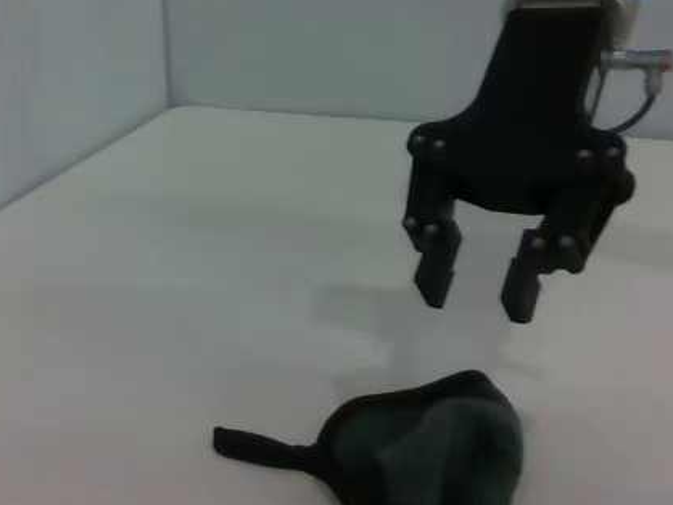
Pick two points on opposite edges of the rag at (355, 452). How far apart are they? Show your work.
Real span ≈ 13.0 cm
Endpoints: (216, 452), (522, 452)
Span in the image = 522 - 216 = 306 px
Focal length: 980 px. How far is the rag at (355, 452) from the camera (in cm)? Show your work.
Distance = focal length · real span / span in the image = 980 · 13.0 / 306 = 41.6 cm
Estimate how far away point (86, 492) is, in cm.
41.2
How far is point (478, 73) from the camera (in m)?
0.872
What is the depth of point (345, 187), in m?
0.751
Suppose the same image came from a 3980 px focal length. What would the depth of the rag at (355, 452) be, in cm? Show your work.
Distance = focal length · real span / span in the image = 3980 · 13.0 / 306 = 169.1 cm
